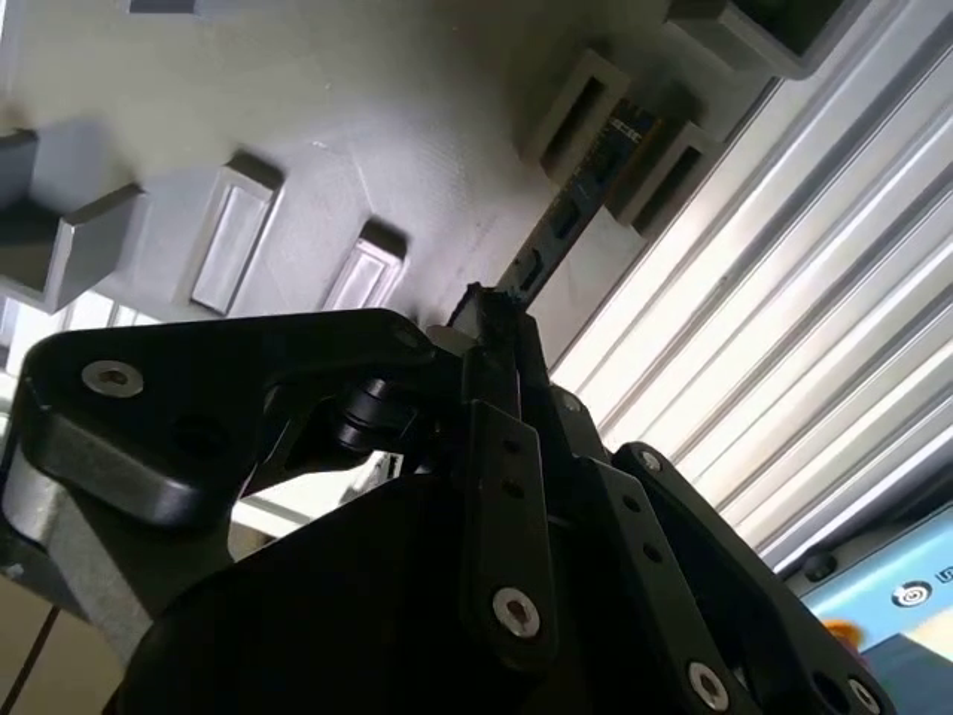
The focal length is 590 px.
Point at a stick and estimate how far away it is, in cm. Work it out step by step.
Pixel: (556, 237)
Endpoints: (514, 299), (642, 110)
Span in pixels = sqrt((642 - 514)**2 + (299 - 110)**2) = 228 px
Real span ~ 5.6 cm
Distance from the camera = focal length * real span / span in pixels = 590 * 5.6 / 228 = 14.5 cm
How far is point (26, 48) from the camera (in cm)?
17.6
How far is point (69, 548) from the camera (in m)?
0.07
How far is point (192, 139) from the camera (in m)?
0.19
